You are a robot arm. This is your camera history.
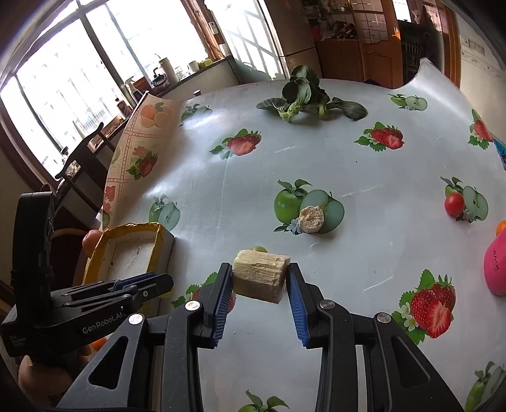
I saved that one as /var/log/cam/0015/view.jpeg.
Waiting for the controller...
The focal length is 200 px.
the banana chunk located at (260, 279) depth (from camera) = 12 cm
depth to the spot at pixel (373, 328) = 6 cm
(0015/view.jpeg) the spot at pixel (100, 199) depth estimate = 96 cm
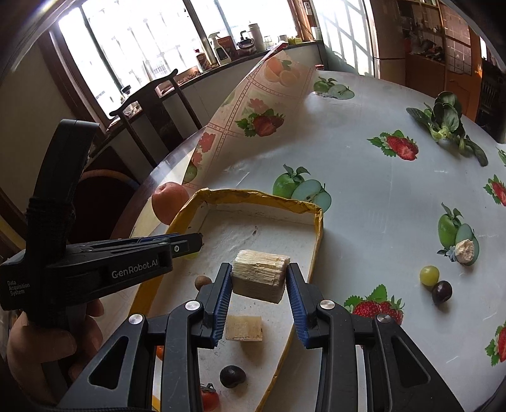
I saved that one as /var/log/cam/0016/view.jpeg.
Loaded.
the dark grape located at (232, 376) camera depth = 15 cm
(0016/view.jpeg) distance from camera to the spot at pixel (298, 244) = 24 cm
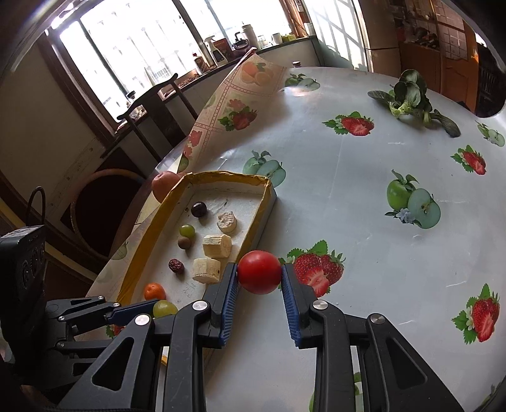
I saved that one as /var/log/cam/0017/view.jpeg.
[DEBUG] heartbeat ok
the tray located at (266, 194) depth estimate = 27 cm
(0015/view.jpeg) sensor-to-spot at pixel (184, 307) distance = 8 cm
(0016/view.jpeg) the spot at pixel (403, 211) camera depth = 20 cm
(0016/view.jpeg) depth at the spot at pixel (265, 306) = 20 cm
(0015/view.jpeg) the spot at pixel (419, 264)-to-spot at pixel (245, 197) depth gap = 13 cm
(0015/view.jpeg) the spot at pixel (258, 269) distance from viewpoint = 12 cm
